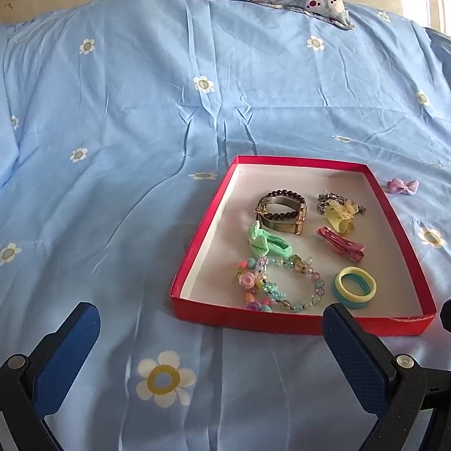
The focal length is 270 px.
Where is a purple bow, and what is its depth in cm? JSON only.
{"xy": [396, 186], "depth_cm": 31.3}
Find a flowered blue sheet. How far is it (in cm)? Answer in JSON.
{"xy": [57, 153], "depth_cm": 55.7}
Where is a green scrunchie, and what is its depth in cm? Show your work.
Pixel: (265, 242)
Edges: (247, 232), (282, 257)
Size in pixels = √((282 − 247)² + (257 − 232)²) = 43 px
Physical size ≈ 4.3 cm
Distance from the camera = focal length × physical size ÷ size in pixels = 270 × 4.3 ÷ 43 = 27.0 cm
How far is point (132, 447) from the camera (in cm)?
12.3
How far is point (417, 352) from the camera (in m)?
0.137
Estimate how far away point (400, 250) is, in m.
0.218
